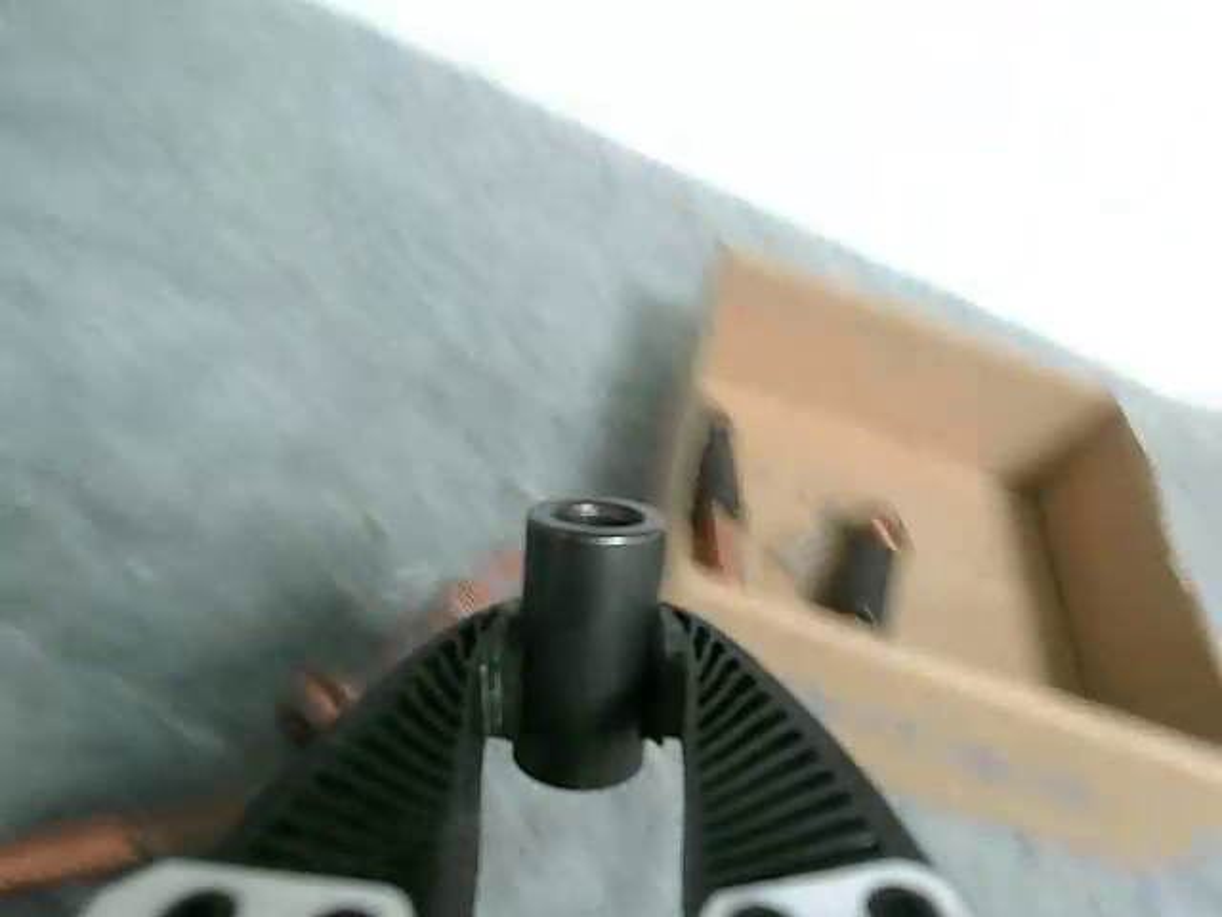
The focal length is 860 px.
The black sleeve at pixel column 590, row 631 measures 0.7 in across.
